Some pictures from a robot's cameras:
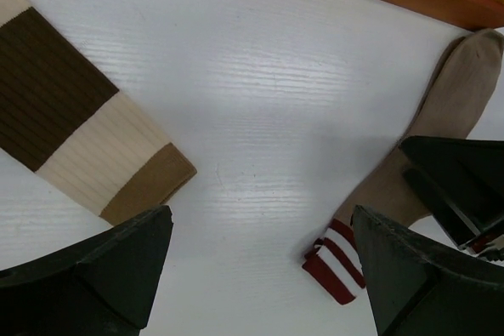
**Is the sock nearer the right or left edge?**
left

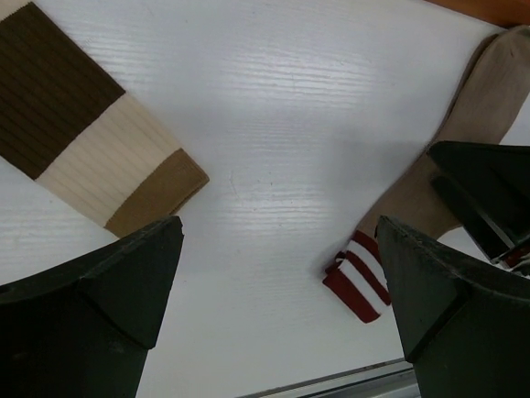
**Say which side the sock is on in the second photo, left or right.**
left

